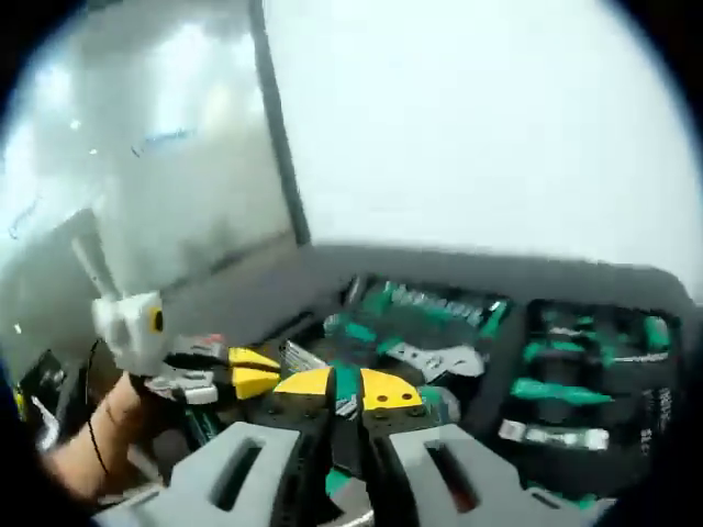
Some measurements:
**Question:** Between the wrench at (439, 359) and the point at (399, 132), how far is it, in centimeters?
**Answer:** 51.6

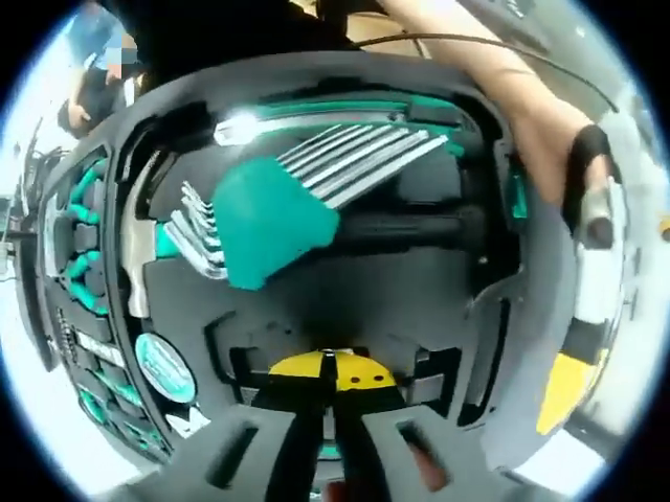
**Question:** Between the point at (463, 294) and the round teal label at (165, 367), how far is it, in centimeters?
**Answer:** 18.5

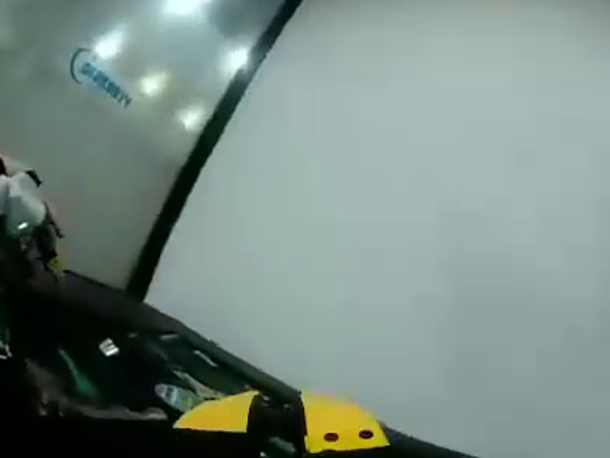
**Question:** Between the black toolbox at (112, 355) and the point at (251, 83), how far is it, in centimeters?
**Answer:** 112.7

